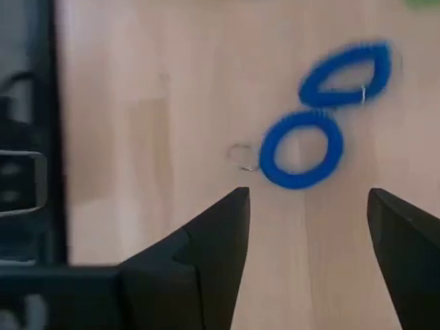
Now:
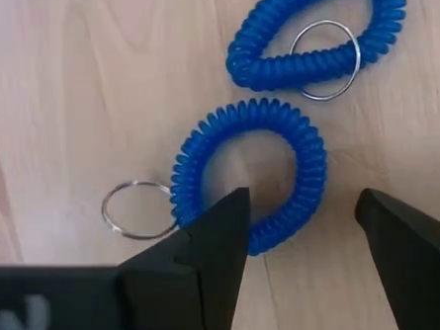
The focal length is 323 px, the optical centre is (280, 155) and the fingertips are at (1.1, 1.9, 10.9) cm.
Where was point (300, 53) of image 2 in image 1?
[335, 93]
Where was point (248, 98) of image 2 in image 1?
[307, 109]
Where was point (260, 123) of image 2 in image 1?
[312, 121]
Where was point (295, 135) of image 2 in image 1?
[329, 129]
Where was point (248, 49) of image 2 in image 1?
[310, 87]
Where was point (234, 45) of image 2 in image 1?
[302, 84]
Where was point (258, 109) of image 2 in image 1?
[311, 114]
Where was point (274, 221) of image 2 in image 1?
[312, 173]
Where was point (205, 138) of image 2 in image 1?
[281, 126]
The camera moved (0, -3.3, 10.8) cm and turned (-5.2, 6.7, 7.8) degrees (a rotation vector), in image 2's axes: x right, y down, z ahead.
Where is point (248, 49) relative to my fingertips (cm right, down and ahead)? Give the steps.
Same point in image 1: (310, 87)
Lens distortion: small, but the point shifts too little to triangulate reliably
Depth by eye ~ 9.4 cm
Right of the camera = (x - centre x) * depth / focal length = (248 - 280) * 9.4 / 323 = -0.9 cm
Down from the camera = (y - centre y) * depth / focal length = (49 - 155) * 9.4 / 323 = -3.1 cm
Offset = (right, down, depth) - fingertips = (-0.9, -3.1, 9.4) - (1.1, 1.9, 10.9) = (-2.0, -5.0, -1.5) cm
Between the fingers? no
